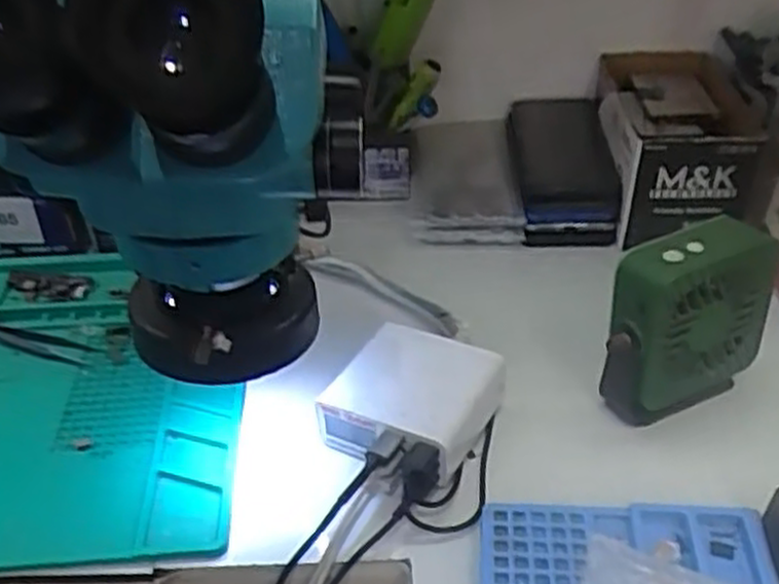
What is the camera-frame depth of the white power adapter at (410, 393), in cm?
49.9
